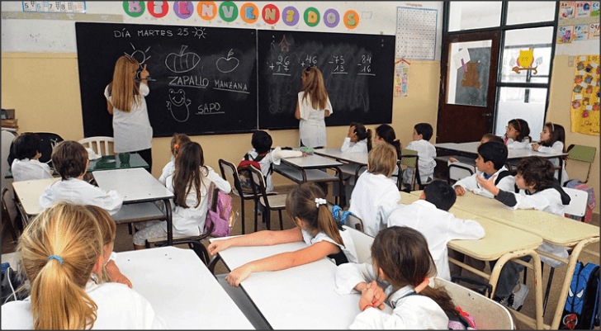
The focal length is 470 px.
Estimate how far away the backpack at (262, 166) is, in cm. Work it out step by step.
Edge pixels: (252, 149), (252, 188)
Real span ≈ 32.4 cm
Span in pixels = 188 − 149 = 39 px
Distance = focal length × real span ÷ span in pixels = 470 × 32.4 ÷ 39 = 390.5 cm
